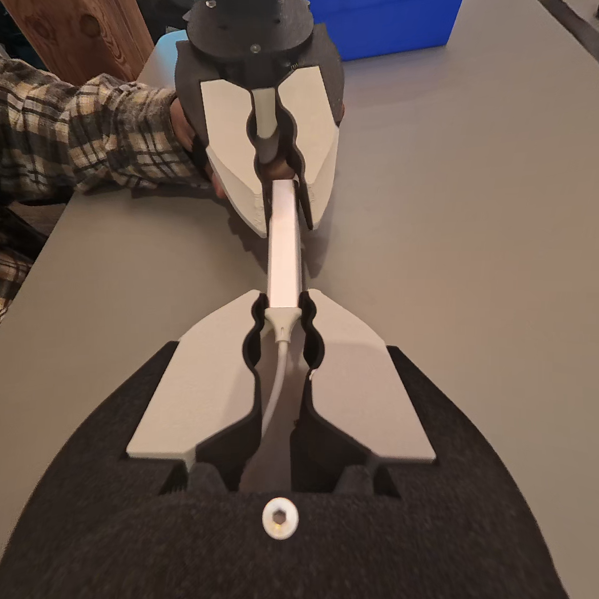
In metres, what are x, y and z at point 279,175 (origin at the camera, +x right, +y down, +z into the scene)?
(-0.017, -0.093, 0.226)

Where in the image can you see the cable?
(280, 376)

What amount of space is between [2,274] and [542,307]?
19.21 inches

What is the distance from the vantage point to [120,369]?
0.210m

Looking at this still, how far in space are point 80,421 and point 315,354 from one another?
0.649 ft

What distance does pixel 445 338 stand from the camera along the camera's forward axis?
202 millimetres

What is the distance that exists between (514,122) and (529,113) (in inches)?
0.80

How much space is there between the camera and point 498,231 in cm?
24.5

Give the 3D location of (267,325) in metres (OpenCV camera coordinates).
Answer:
(-0.026, 0.021, 0.219)

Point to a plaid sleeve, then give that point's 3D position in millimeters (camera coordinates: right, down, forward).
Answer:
(66,133), at (-228, -160, 280)

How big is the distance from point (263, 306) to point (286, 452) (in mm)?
102

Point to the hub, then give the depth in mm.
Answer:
(283, 258), 140 mm

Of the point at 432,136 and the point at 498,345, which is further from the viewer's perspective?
the point at 432,136

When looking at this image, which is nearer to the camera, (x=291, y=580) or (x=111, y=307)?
(x=291, y=580)

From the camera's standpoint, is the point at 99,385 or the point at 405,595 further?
the point at 99,385

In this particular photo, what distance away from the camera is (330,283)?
0.234 m

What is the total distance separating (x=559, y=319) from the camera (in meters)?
0.202

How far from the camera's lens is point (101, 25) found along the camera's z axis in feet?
1.825

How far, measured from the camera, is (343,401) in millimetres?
74

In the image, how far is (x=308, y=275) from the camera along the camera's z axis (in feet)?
0.788
